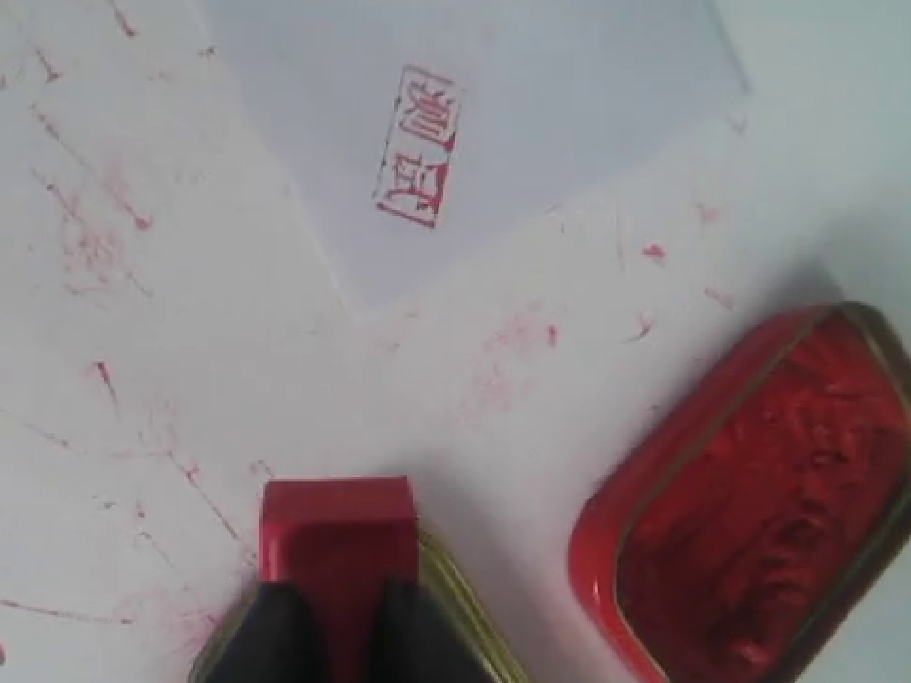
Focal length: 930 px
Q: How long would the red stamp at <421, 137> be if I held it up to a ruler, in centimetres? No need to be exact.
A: ~4 cm
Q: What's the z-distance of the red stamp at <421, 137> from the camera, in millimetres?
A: ~258 mm
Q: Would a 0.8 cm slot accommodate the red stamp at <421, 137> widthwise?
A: nope
